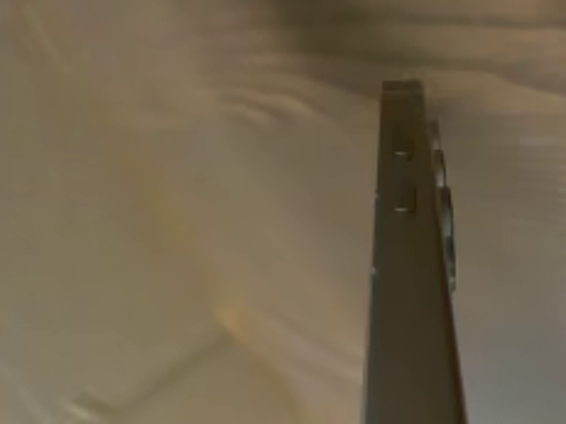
Q: which one closer to camera, pixel (79, 189) or pixel (226, 226)?
A: pixel (226, 226)
Q: How far apart are pixel (243, 226) and pixel (140, 182) in real space, point to point? Use mm. Digits only.
A: 286
Q: How far does pixel (214, 336) lie from the point of view of this shot? Use mm. Digits only.
A: 892
Q: Compute the depth of pixel (243, 226) in camera coordinates. Use mm. Digits only.
A: 582
Q: Estimate depth: pixel (278, 408). Use mm. Digits only.
A: 938
